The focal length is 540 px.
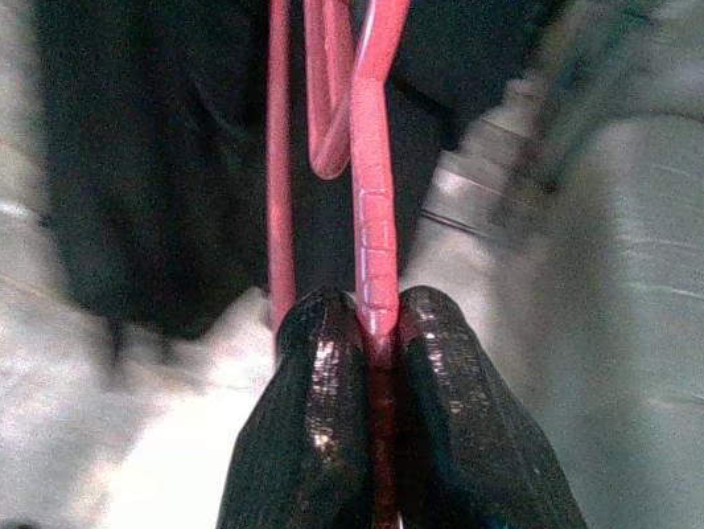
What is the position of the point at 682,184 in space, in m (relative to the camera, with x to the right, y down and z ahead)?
(0.497, -0.121, 0.815)

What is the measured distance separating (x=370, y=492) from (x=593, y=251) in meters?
0.853

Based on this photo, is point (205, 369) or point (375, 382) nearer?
point (375, 382)

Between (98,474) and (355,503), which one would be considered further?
(98,474)

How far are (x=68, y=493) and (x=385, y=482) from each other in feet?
2.829

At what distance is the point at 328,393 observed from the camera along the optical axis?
0.066 m

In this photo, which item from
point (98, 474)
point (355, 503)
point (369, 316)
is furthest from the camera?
point (98, 474)

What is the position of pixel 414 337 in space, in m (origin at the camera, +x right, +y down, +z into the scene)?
(0.009, 0.010, 0.075)

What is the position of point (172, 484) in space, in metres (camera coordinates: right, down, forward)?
(-0.275, 0.335, 0.790)

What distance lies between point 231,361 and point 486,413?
0.913 metres

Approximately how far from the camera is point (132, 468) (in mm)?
793

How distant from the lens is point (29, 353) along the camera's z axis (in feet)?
2.897

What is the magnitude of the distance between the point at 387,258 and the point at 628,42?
4.009 ft

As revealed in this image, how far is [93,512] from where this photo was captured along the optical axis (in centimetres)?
74.9

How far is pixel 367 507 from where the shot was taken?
62 millimetres

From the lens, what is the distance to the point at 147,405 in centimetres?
86.0

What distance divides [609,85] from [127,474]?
1.149 metres

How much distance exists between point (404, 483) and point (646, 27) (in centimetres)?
118.6

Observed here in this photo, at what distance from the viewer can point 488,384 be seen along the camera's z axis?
69 mm

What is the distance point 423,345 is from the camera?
7.3cm

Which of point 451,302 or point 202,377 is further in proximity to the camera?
point 202,377

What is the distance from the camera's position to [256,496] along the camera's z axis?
5.7 cm

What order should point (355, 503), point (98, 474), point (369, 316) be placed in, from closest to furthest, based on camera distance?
point (355, 503), point (369, 316), point (98, 474)
